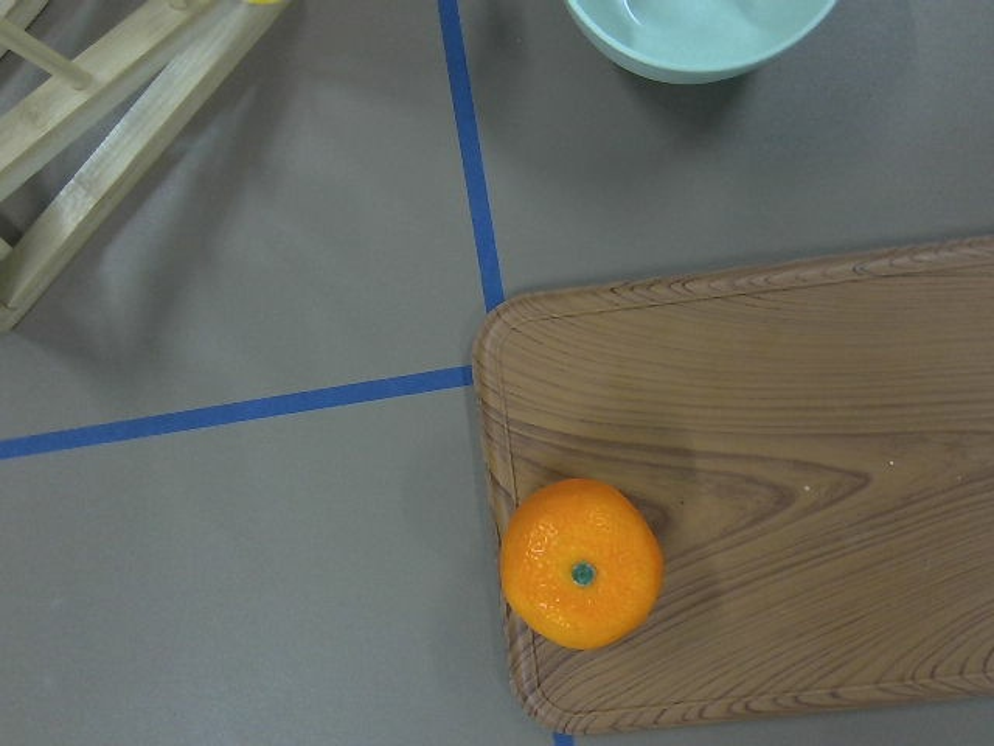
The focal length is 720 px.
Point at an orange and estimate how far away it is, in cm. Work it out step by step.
Location: (581, 555)
Edge pixels: (520, 505), (638, 623)
Size in the image = sqrt((638 - 520)^2 + (623 - 505)^2) = 167 px
Real size: about 6.8 cm
Distance from the camera = focal length * real size / size in the image = 720 * 6.8 / 167 = 29.3 cm
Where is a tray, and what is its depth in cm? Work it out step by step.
Location: (792, 415)
Edge pixels: (729, 271), (782, 712)
Size in the image = sqrt((782 - 729)^2 + (712 - 271)^2) = 444 px
Real size: about 21.1 cm
Distance from the camera = focal length * real size / size in the image = 720 * 21.1 / 444 = 34.2 cm
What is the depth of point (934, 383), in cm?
33.8
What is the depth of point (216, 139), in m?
0.369
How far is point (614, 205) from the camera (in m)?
0.358
